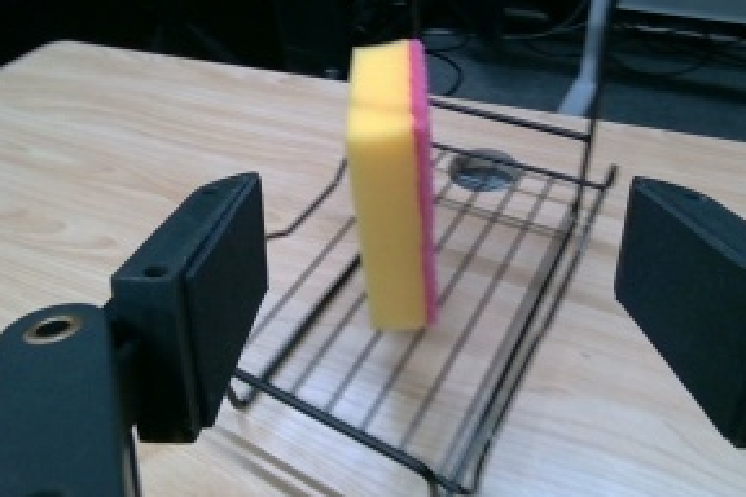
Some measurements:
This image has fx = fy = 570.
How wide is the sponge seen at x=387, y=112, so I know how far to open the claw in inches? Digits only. 1.1
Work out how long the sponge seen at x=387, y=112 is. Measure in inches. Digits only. 4.9
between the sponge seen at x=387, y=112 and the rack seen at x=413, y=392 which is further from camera rack
